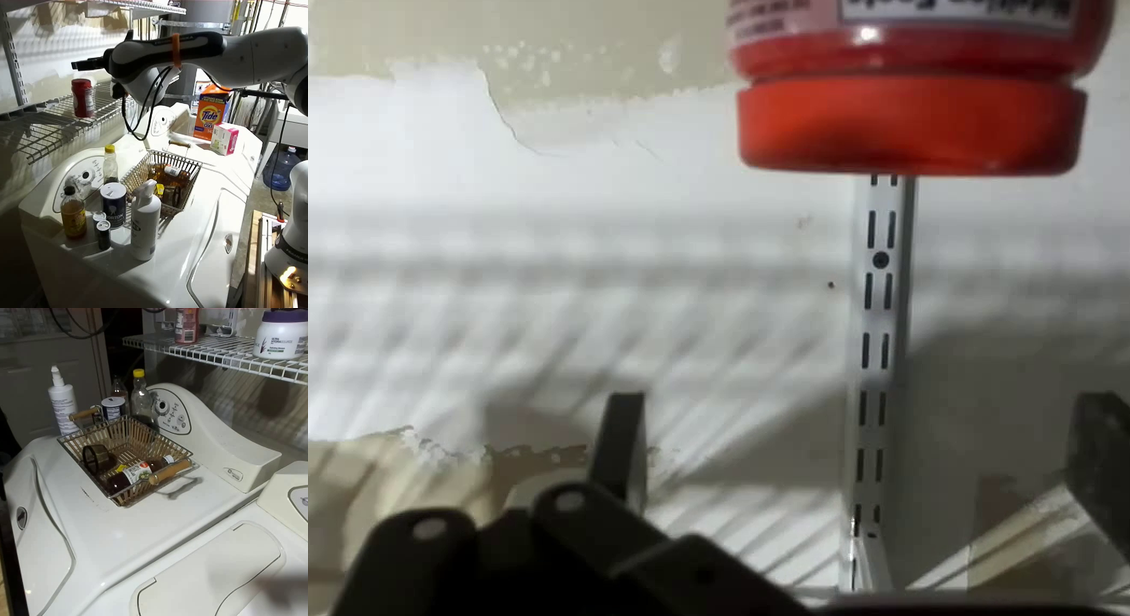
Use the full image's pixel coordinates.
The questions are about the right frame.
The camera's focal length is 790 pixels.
**Question:** What would the red cap located at column 910, row 126 measure tip to tip, in cm?
**Answer:** 5.9 centimeters

**Question:** Looking at the picture, what's the actual width of the red cap located at column 910, row 126, in cm?
**Answer:** 1.6 centimeters

**Question:** I want to know how far the red cap located at column 910, row 126 is from the camera. Report lengths in cm.
**Answer:** 12.5 centimeters

